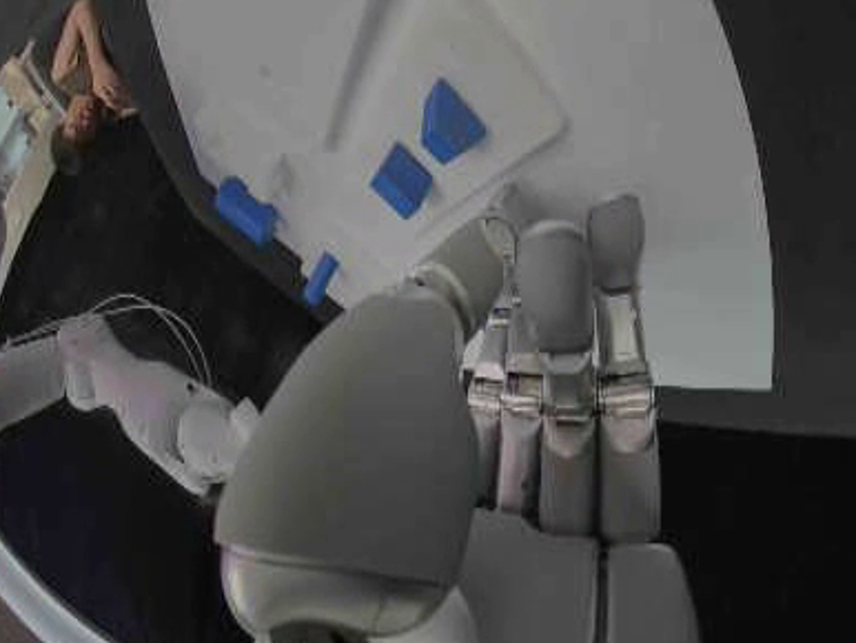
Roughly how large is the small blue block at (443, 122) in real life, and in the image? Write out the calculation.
Physical span ≈ 1.8 cm
Edge pixels: (426, 101), (466, 149)
Span in the image = √((466 − 426)² + (149 − 101)²) = 62 px
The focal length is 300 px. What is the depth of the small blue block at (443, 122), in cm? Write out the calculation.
Depth = focal length × physical span ÷ span in the image = 300 × 1.8 ÷ 62 = 8.7 cm
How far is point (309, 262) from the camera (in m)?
0.319
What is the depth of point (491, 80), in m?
0.079
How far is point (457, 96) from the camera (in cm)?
8.6
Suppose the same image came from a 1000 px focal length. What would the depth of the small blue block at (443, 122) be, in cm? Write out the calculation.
Depth = focal length × physical span ÷ span in the image = 1000 × 1.8 ÷ 62 = 29.0 cm
